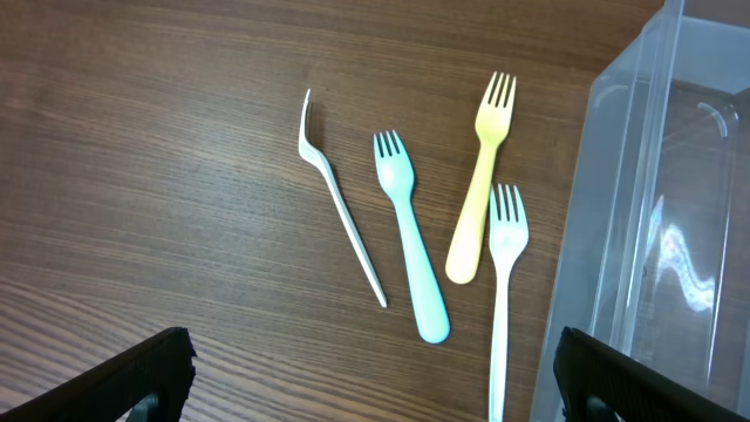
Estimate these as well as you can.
If the camera pans left, will the container near (652,283) drift toward the middle of the frame? Answer: no
Horizontally in the camera view, the space between the blue fork near (391,157) and the thin white fork near (509,226) lies on which side of the thin white fork near (509,226), left or right? Answer: left
In a horizontally mirrored copy of this shot, the thin white fork near (509,226) sits on which side of the blue fork near (391,157), right or left? Answer: left
If this photo were mirrored left to right, would the yellow fork near (496,109) end up on the right half? Answer: no
